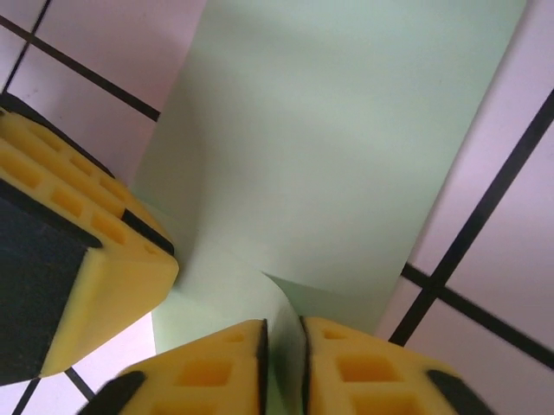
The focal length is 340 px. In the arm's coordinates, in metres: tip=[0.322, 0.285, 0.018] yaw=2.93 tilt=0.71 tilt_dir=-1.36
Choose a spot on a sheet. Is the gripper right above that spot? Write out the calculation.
Sheet: pixel (338, 130)
Spot straight below the gripper: (285, 336)
Offset right in the image ≈ 0.017 m
Offset up in the image ≈ 0.059 m
Image right, in the arm's axes = (cos(yaw), sin(yaw)) = (cos(2.93), sin(2.93)) = (-0.978, 0.210)
Image up, in the arm's axes = (-sin(yaw), cos(yaw)) = (-0.210, -0.978)
Move = offset right · image right + offset up · image up = 0.017 · (-0.978, 0.210) + 0.059 · (-0.210, -0.978) = (-0.029, -0.054) m
Target = tip + move = (0.322, 0.285) + (-0.029, -0.054) = (0.293, 0.231) m
Distance to move = √((-0.029)² + (-0.054)²) = 0.061 m
Lined up (within 0.02 m)? 0.061 ≥ 0.02, so no
